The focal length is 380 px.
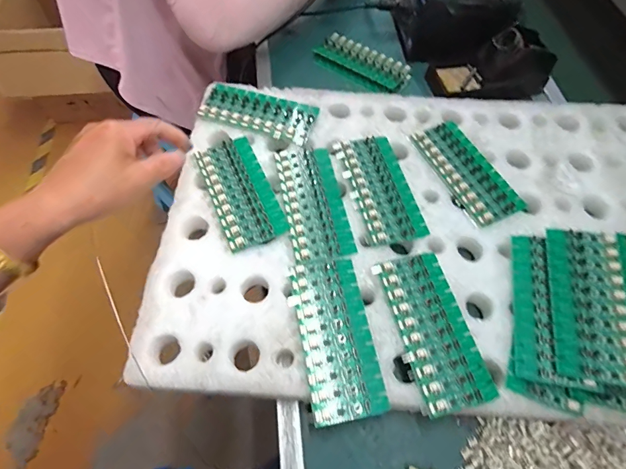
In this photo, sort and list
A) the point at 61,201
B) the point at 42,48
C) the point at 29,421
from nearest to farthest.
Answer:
the point at 61,201, the point at 29,421, the point at 42,48

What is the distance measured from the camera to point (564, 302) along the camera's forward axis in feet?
1.097

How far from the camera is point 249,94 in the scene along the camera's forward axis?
48.0cm

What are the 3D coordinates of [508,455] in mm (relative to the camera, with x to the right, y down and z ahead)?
(160, 181, 312)

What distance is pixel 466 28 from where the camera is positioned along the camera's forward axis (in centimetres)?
52.2

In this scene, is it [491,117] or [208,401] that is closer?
[491,117]

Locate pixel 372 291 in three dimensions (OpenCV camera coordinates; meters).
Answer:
(0.057, 0.054, 0.361)

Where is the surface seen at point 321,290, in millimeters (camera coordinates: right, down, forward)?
(8, 52, 356)

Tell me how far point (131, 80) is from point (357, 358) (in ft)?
2.212

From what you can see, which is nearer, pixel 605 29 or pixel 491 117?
pixel 491 117

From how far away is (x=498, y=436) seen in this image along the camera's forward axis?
0.321 m

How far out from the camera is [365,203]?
1.317ft

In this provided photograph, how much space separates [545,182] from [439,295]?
0.195 metres

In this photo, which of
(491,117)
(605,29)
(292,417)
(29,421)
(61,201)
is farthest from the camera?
(29,421)

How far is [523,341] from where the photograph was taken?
332 millimetres

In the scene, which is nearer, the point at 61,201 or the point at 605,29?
the point at 61,201

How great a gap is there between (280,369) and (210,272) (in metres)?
0.114

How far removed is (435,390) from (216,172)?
0.302m

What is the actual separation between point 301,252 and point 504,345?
0.658ft

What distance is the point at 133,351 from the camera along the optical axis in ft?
1.086

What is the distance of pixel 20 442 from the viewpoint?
1.003 m

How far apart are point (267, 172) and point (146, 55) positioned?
0.441 m

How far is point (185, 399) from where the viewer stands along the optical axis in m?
1.050
